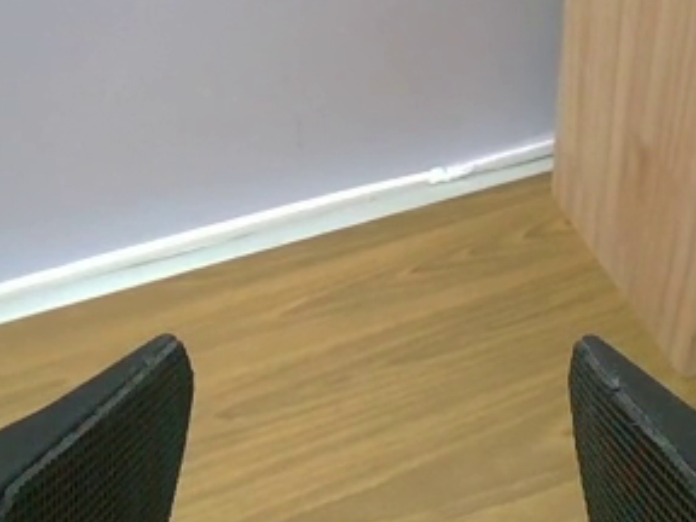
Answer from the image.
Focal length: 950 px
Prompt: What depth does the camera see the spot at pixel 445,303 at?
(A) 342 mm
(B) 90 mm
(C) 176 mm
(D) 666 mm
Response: (D)

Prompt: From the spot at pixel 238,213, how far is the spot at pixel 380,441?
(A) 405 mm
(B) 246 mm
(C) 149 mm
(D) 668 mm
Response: (B)

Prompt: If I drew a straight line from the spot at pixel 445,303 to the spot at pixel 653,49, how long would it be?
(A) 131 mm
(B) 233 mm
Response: (B)

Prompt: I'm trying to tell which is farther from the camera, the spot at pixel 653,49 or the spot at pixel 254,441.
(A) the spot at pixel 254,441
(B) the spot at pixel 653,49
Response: (A)

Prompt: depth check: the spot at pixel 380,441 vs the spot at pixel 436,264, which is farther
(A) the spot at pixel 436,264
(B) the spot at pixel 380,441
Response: (A)

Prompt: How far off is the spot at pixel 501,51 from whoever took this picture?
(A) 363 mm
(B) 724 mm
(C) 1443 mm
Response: (B)

